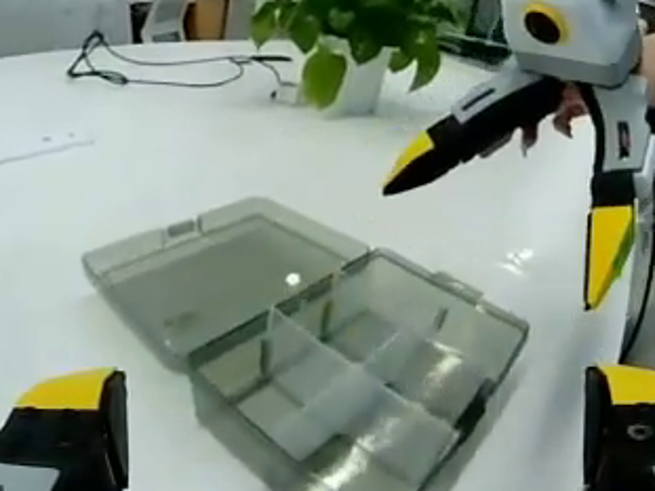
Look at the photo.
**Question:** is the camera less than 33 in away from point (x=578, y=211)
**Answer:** yes

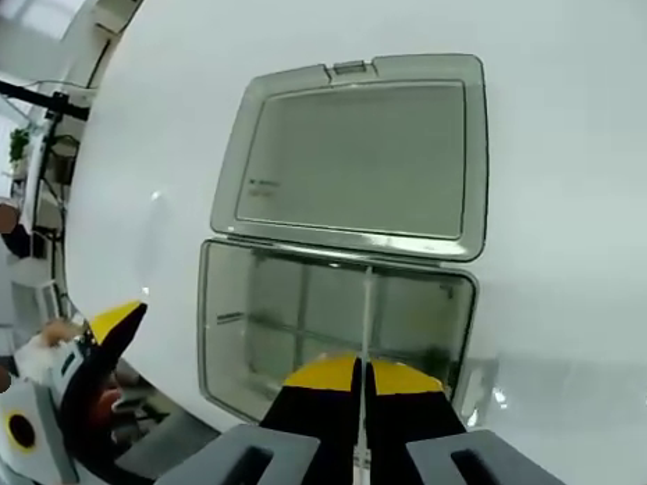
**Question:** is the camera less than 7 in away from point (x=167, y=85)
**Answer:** no

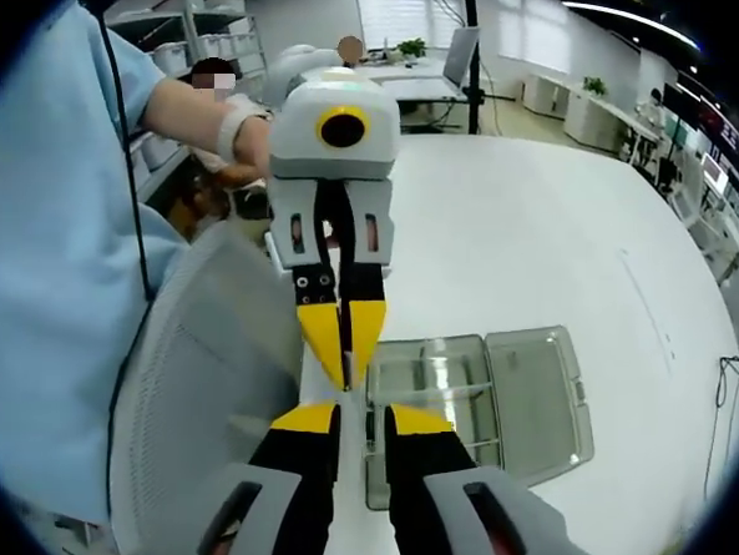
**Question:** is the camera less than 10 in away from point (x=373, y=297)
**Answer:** yes

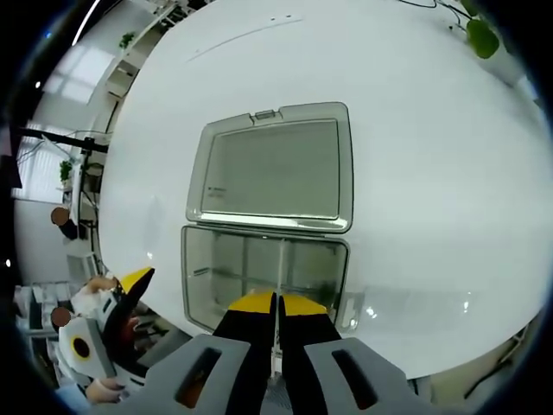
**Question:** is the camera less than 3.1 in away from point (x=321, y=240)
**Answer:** no

